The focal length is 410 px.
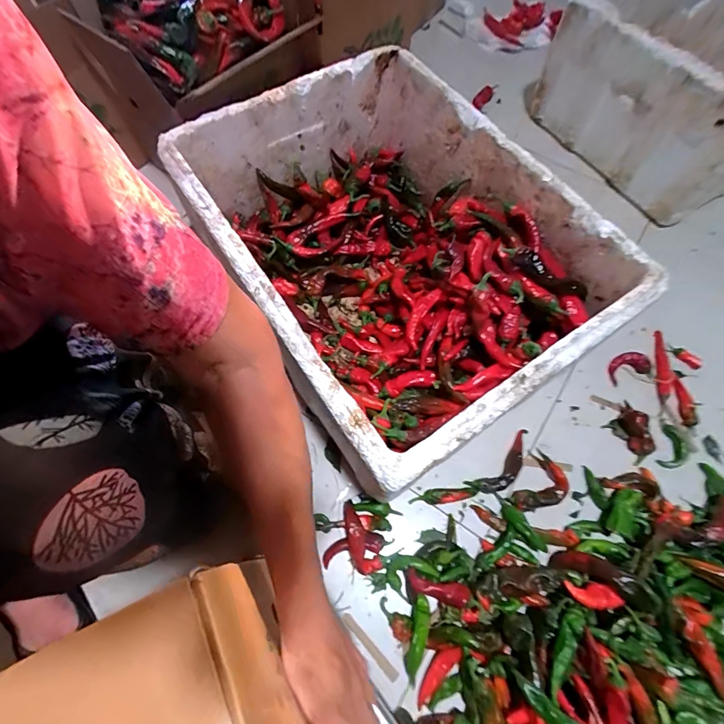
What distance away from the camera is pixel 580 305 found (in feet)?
1.928

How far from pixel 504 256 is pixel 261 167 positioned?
0.433m

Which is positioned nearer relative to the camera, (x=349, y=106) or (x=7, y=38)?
(x=7, y=38)

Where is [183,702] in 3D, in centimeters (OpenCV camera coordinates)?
(-9.0, 17.2, 20.6)

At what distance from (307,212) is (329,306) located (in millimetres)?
167

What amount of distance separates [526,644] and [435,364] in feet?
1.186

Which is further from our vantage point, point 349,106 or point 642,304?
point 349,106

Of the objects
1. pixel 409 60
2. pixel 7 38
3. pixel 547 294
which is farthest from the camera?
pixel 409 60

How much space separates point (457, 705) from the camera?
1.701ft

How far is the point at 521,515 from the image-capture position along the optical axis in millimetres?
587

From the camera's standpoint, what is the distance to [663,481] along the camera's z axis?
0.654 meters

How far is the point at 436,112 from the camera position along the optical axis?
65.4 centimetres

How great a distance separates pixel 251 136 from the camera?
2.152ft

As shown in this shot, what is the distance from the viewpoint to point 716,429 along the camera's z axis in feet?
2.271

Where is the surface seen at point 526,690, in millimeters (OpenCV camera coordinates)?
(187, 372, 463)

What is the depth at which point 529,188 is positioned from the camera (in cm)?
59.5

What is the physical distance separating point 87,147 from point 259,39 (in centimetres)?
63.7

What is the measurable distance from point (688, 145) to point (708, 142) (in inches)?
1.21

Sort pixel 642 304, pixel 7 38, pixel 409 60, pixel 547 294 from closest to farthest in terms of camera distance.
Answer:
pixel 7 38 → pixel 642 304 → pixel 547 294 → pixel 409 60

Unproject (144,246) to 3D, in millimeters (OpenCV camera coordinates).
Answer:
(-122, -65, 229)

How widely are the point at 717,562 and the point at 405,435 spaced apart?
1.619 ft

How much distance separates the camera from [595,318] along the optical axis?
0.469 m
